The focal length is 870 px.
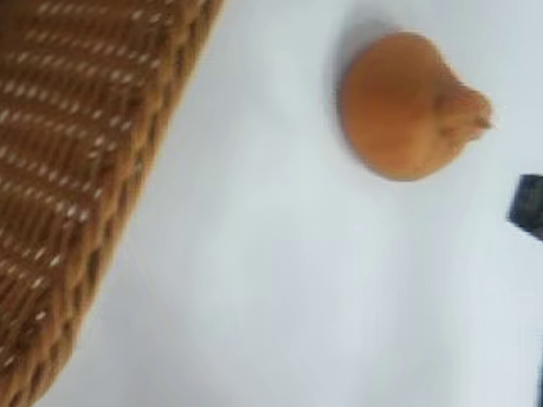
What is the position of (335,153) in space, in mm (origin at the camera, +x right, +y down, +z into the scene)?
(35, -28, 481)

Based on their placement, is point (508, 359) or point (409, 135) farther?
point (508, 359)

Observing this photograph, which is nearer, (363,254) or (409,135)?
(409,135)

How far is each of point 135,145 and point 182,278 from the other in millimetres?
161

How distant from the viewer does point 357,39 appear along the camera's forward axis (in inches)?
18.83

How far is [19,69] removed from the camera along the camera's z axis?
0.299 meters

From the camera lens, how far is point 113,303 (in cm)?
38.9

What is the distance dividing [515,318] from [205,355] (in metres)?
0.310

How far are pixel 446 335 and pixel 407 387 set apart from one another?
0.048 meters

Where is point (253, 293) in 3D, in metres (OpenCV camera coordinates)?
(-0.010, 0.047, 0.453)

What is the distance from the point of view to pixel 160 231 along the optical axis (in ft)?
1.317

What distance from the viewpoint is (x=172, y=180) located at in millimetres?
402

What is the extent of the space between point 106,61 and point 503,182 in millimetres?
399

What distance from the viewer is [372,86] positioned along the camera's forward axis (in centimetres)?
46.5

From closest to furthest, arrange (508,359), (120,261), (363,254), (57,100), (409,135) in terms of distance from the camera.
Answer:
1. (57,100)
2. (120,261)
3. (409,135)
4. (363,254)
5. (508,359)

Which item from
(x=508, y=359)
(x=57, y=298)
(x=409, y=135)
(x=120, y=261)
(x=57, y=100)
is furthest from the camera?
(x=508, y=359)

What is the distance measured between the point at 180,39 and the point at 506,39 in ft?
1.209

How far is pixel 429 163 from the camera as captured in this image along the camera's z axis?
0.473 meters

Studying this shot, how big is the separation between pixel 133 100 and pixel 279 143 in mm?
185

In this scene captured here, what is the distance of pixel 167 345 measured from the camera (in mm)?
417

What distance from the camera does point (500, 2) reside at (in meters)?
0.573

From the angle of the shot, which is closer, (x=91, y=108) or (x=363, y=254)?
(x=91, y=108)

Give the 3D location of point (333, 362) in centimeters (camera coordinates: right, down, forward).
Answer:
(3.6, 9.3, 51.3)
